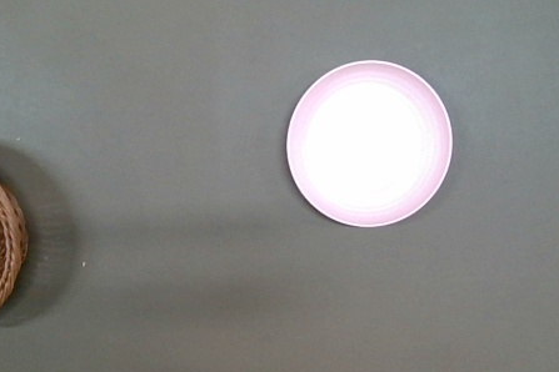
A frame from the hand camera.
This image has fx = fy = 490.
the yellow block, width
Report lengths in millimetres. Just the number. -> not in view
